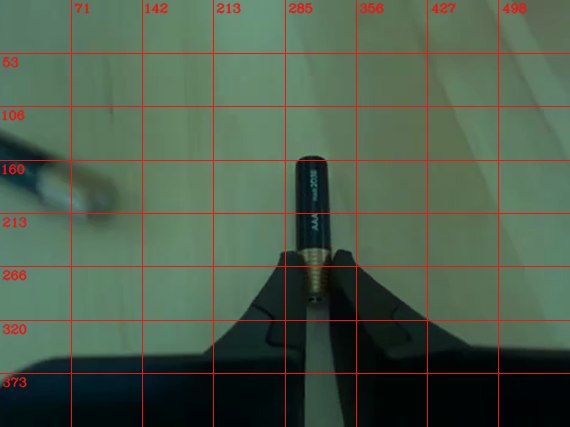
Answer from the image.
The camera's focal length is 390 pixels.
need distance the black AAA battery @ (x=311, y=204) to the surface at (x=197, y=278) About 38 millimetres.
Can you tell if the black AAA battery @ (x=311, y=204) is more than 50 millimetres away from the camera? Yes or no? Yes.
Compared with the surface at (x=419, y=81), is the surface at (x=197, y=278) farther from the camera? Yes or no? No.
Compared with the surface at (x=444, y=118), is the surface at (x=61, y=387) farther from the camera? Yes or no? No.
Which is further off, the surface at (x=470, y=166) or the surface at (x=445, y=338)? The surface at (x=470, y=166).
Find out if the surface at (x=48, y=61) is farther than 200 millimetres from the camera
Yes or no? No.
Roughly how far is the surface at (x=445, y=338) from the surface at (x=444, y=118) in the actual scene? About 93 millimetres.
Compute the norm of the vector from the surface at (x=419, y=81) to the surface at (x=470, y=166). About 37 millimetres.
